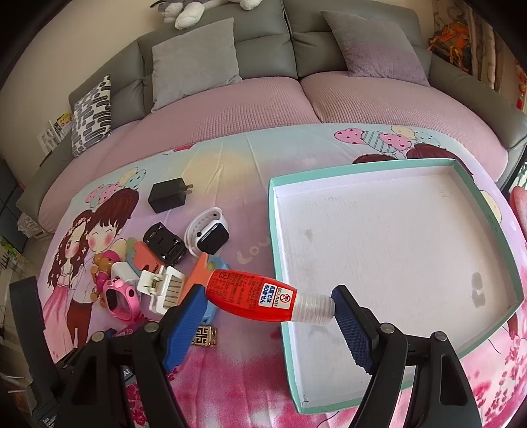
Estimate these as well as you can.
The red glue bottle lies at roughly 108mm from the camera.
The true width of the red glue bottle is 24mm.
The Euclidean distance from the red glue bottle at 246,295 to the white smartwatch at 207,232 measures 115mm.
